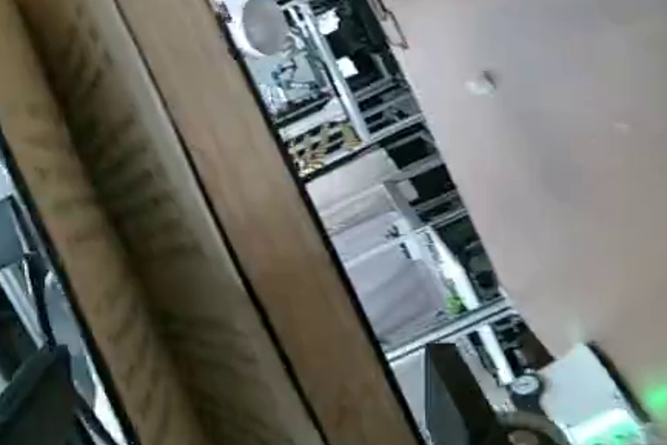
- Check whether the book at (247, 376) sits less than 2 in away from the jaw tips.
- yep
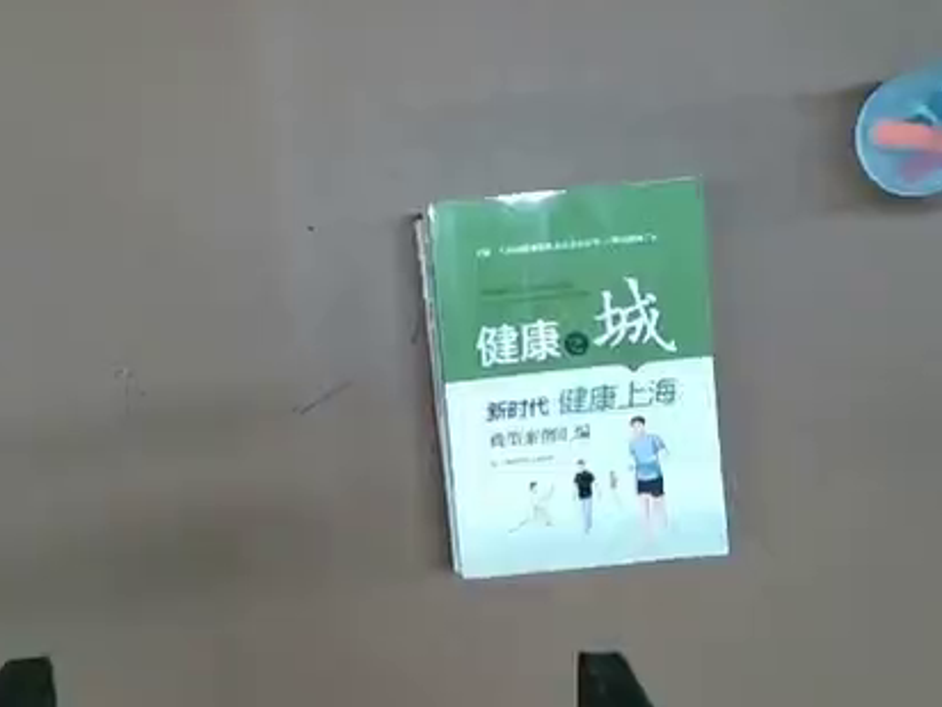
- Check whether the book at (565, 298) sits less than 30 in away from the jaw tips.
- yep
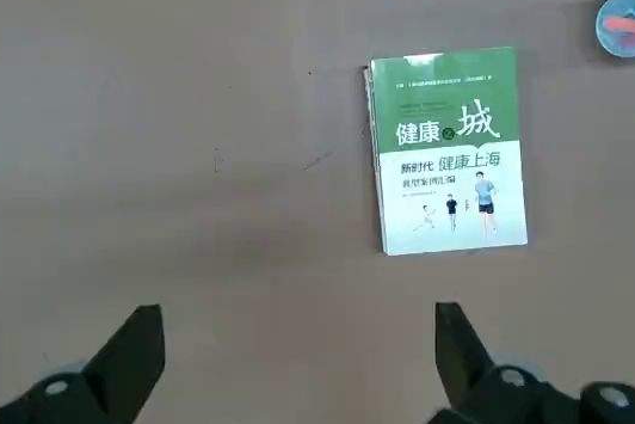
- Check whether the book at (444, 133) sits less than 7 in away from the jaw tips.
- nope
